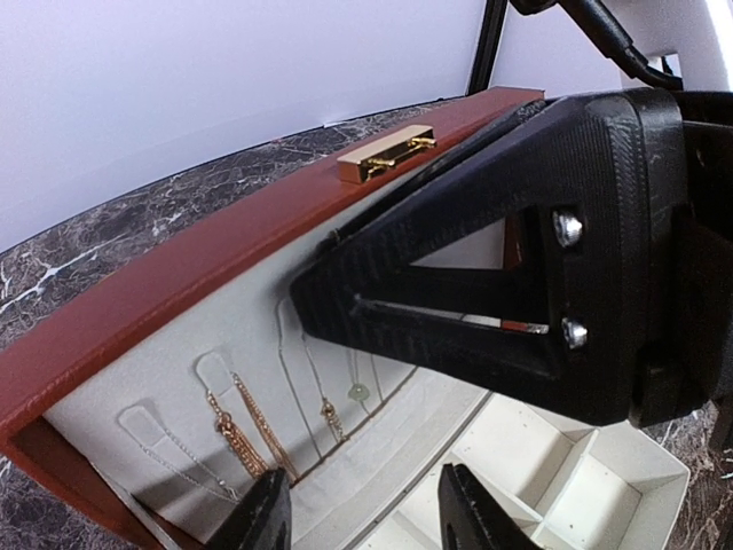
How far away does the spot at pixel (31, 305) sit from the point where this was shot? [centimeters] Roughly 31.6 cm.
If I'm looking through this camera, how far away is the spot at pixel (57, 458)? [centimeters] Roughly 6.3 cm.
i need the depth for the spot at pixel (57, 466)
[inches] Roughly 2.4 in.
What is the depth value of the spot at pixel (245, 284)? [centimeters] Roughly 9.7 cm.
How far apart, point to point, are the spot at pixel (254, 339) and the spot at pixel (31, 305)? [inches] Roughly 14.9 in.
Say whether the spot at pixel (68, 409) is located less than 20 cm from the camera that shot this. Yes.
